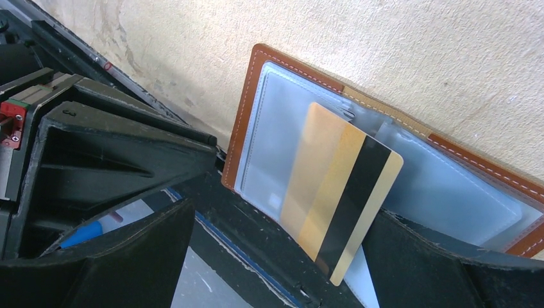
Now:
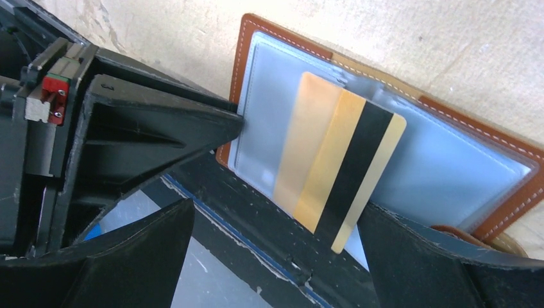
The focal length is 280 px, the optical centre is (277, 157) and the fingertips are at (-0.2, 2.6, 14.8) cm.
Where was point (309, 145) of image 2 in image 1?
[314, 174]
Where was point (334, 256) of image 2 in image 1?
[344, 288]
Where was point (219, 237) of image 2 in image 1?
[227, 259]
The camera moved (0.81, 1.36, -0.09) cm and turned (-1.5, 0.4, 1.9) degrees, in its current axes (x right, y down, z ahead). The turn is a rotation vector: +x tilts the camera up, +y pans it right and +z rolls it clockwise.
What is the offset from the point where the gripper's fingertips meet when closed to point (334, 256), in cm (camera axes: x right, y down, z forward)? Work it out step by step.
In image 1: (344, 288)
Lens distortion: small
With the camera's turn undone = (344, 288) rotated by (1.5, -0.4, -1.9) degrees = (345, 277)
Shift in y = 277 - 256 = 21 px
Pixels from centre = 277 - 157 = 120 px
Depth = (focal length · move down - pixels from centre · move ahead) / shift = (280 · 1.36 - 120 · (-0.09)) / 21 = (380.8 - (-10.8)) / 21 = 391.6 / 21 = 18.6 cm
Right of the camera = (x - centre x) · depth / focal length = (334 - 277) · 18.6 / 280 = 3.8 cm
Down from the camera = (y - centre y) · depth / focal length = (256 - 157) · 18.6 / 280 = 6.6 cm
From the fingertips = (right, down, depth) - fingertips = (3.8, 6.6, 18.6) - (-0.2, 2.6, 14.8) = (4.0, 4.0, 3.8) cm
Between the fingers? no
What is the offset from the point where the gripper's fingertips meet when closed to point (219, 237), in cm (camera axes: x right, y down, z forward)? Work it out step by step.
In image 1: (227, 259)
Lens distortion: small
With the camera's turn undone = (227, 259) rotated by (1.5, -0.4, -1.9) degrees = (229, 253)
Shift in y = 253 - 237 = 16 px
Pixels from centre = 253 - 157 = 96 px
Depth = (focal length · move down - pixels from centre · move ahead) / shift = (280 · 1.36 - 96 · (-0.09)) / 16 = (380.8 - (-8.64)) / 16 = 389.44 / 16 = 24.3 cm
Right of the camera = (x - centre x) · depth / focal length = (219 - 277) · 24.3 / 280 = -5.0 cm
Down from the camera = (y - centre y) · depth / focal length = (237 - 157) · 24.3 / 280 = 6.9 cm
From the fingertips = (right, down, depth) - fingertips = (-5.0, 6.9, 24.3) - (-0.2, 2.6, 14.8) = (-4.8, 4.3, 9.5) cm
Between the fingers? no
